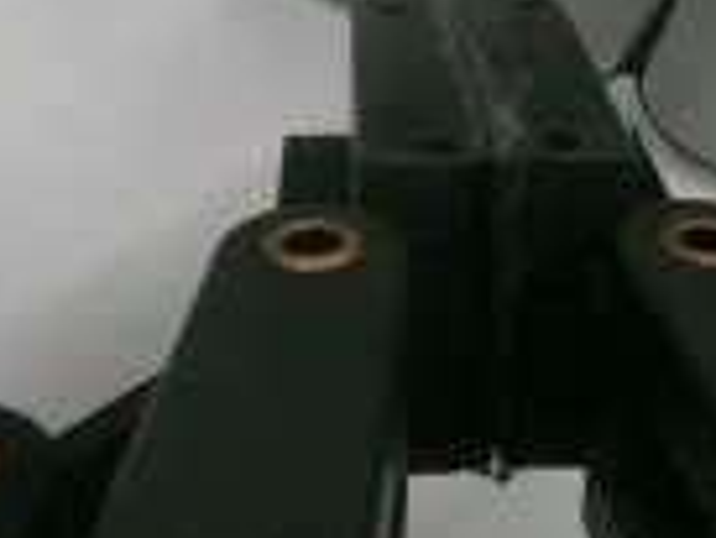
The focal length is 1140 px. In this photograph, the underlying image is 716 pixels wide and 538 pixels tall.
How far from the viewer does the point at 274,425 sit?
0.063 meters

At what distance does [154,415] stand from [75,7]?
10.2 cm

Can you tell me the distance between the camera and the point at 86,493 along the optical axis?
0.069 meters

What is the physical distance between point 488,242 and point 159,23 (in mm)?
83

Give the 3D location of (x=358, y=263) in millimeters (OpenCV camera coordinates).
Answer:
(0, -1, 75)

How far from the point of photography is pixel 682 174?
155 mm

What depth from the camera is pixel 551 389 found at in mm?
87

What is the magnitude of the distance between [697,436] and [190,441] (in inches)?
1.12

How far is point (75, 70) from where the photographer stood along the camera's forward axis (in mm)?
146

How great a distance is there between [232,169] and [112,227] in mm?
17

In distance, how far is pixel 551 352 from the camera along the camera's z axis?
85 mm

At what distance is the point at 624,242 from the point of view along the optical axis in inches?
3.03

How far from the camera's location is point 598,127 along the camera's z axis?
8.7 cm

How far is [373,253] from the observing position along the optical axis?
0.076 meters

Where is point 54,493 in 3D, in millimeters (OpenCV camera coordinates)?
(-17, 12, 65)

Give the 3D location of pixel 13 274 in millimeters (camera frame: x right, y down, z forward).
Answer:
(-39, 0, 129)
